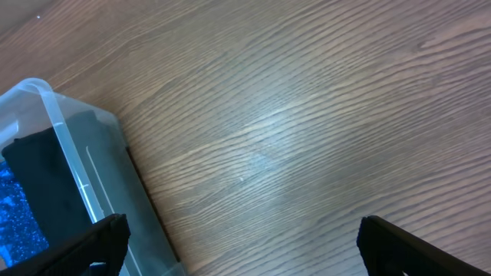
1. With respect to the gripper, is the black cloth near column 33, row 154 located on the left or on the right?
left
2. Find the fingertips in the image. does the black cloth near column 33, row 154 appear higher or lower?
higher
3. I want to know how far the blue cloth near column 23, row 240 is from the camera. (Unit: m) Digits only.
0.371
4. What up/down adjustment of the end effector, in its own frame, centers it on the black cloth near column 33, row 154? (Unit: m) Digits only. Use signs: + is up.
-0.092
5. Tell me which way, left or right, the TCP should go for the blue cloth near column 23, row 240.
left
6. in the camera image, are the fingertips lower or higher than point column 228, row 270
higher
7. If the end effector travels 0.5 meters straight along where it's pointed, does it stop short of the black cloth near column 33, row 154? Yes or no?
no
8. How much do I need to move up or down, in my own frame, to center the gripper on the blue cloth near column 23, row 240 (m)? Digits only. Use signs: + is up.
-0.224
